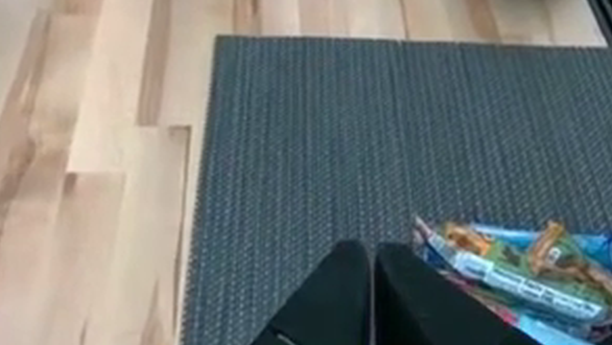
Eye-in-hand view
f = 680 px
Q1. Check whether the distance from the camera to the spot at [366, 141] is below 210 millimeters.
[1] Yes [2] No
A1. 2

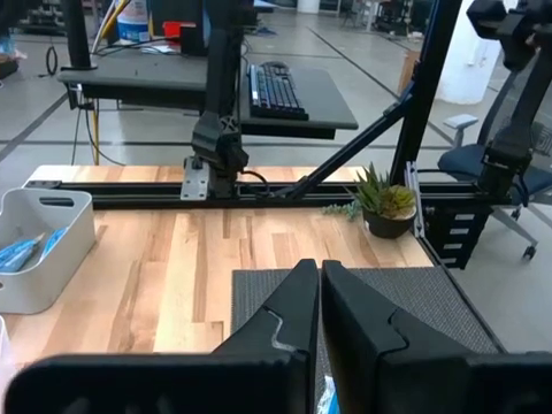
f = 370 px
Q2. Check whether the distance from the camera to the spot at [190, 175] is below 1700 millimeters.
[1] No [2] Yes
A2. 2

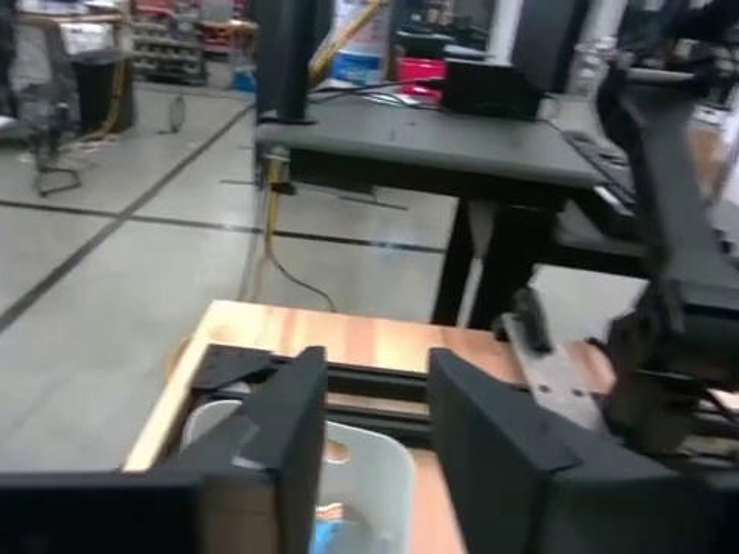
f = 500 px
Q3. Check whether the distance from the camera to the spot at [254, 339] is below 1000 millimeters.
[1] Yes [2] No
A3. 1

